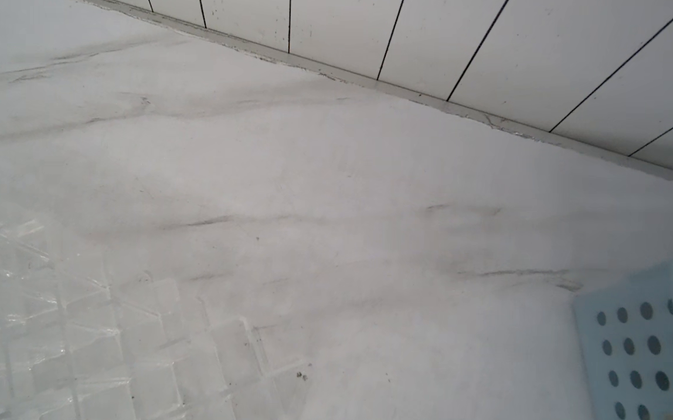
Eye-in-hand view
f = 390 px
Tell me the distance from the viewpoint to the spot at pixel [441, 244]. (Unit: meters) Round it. ~0.27 meters
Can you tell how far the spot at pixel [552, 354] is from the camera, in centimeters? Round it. ~26 centimeters
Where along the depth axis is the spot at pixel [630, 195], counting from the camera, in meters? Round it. ~0.30 meters
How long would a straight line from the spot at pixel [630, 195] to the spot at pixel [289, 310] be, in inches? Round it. ~10 inches
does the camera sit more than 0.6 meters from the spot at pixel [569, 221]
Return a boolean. False
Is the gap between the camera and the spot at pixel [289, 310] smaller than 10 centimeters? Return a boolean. False
